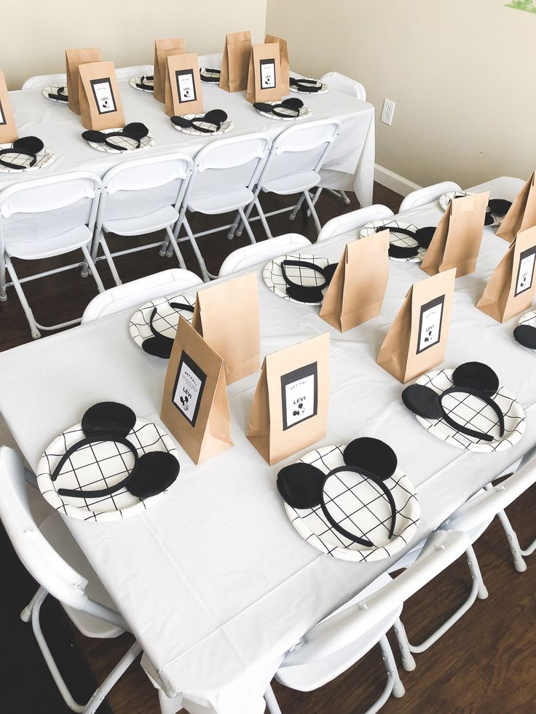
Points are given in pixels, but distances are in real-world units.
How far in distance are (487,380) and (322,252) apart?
84 cm

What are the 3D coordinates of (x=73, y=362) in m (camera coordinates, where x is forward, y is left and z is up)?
(1.73, 0.57, -0.02)

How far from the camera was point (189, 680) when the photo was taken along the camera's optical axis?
1101 mm

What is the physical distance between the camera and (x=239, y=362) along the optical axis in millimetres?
1735

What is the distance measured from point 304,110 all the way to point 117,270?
145 centimetres

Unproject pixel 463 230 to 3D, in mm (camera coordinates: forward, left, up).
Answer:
(2256, -750, 486)

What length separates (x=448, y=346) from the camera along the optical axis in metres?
1.96

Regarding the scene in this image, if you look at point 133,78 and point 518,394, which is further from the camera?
point 133,78

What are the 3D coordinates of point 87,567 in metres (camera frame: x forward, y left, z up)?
(1.54, 0.47, -0.55)

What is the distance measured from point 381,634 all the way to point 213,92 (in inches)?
127

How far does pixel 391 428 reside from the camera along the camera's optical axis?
164cm

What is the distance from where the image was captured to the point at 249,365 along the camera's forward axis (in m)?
1.76

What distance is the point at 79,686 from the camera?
177 centimetres

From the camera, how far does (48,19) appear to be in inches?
154

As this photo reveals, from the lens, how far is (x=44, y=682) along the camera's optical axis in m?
1.78

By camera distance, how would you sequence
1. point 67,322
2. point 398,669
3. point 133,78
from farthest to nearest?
point 133,78, point 67,322, point 398,669

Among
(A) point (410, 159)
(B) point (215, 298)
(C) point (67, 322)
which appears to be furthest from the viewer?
(A) point (410, 159)

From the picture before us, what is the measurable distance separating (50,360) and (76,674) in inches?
37.8

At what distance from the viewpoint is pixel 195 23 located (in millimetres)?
4633

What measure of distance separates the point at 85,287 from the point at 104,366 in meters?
1.61

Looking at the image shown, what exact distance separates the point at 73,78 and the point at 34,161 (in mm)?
683

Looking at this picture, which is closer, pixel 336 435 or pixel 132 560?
pixel 132 560

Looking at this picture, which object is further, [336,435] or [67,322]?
[67,322]
